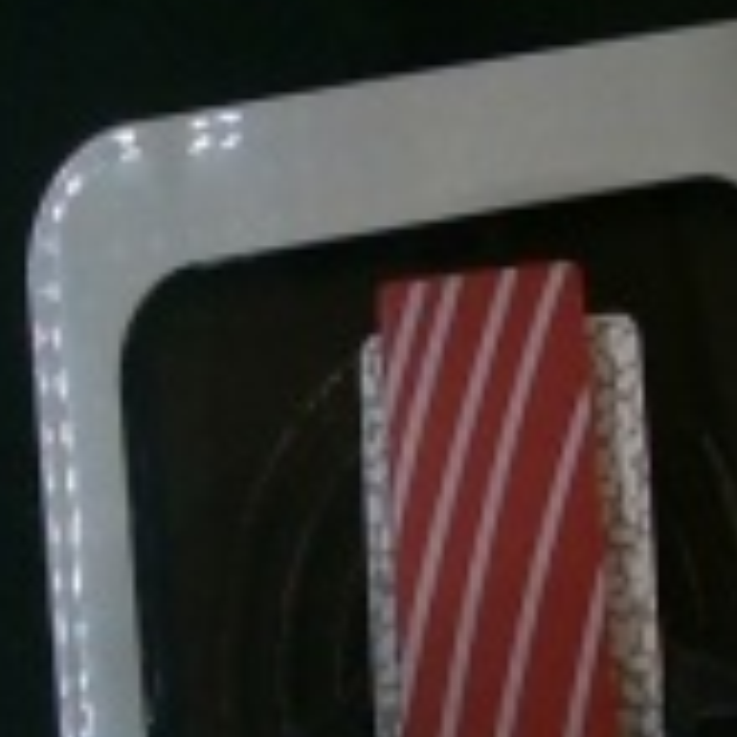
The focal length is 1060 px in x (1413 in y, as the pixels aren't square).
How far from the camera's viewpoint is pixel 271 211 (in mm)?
188

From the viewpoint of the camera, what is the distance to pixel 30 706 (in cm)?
19.8

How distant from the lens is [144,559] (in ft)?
0.605

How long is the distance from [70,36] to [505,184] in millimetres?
91

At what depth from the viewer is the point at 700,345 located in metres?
0.177

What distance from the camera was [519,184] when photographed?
18.2cm

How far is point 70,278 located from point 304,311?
0.132ft

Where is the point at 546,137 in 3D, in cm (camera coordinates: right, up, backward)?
(3.1, 2.9, -18.2)

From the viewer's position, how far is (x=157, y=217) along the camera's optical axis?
7.48 inches

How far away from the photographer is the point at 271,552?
0.183m

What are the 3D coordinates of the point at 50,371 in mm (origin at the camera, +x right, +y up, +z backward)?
(-54, -1, -189)

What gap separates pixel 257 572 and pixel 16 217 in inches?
2.91

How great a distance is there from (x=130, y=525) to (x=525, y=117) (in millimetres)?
86

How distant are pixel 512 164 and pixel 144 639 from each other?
0.087m

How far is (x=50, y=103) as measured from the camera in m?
0.217

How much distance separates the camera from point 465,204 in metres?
0.183

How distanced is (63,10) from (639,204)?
0.116 metres

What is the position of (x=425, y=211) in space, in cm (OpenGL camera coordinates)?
(1.0, 2.0, -18.4)
